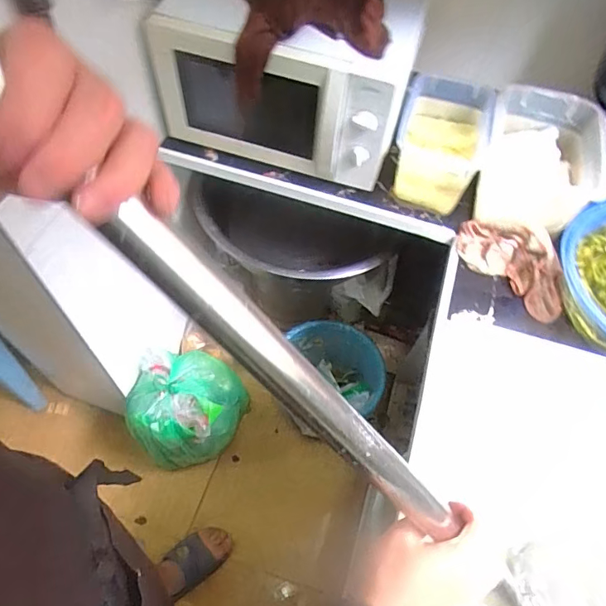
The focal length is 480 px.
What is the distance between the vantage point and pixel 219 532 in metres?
1.193

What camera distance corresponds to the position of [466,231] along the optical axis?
0.786 meters

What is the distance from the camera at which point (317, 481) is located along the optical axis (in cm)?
124.6

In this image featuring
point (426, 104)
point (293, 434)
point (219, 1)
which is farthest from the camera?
point (293, 434)

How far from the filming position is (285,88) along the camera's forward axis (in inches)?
27.11

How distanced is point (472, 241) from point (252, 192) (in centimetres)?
39.5

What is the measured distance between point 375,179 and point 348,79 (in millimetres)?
198

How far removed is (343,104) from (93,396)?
3.451 ft

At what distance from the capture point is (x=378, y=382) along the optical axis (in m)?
1.253

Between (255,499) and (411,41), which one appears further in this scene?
(255,499)

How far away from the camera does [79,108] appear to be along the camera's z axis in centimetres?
18.9

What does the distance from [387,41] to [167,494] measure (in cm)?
115.2

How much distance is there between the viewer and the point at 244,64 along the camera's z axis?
670 millimetres

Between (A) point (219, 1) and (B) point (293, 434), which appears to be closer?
(A) point (219, 1)

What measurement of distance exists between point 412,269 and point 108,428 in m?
0.946

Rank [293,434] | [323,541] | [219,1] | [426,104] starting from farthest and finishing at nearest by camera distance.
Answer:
[293,434] → [323,541] → [426,104] → [219,1]

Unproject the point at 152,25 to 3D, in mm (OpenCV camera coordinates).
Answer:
(-192, -356, 608)

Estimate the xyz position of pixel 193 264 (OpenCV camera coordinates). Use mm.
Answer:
(-56, -20, 244)

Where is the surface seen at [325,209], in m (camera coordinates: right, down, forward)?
(0.041, -0.167, 0.852)

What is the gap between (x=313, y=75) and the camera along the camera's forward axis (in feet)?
2.119

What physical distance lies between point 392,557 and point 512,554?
0.246 metres

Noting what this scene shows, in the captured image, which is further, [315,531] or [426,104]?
[315,531]

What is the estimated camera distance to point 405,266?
127.5cm
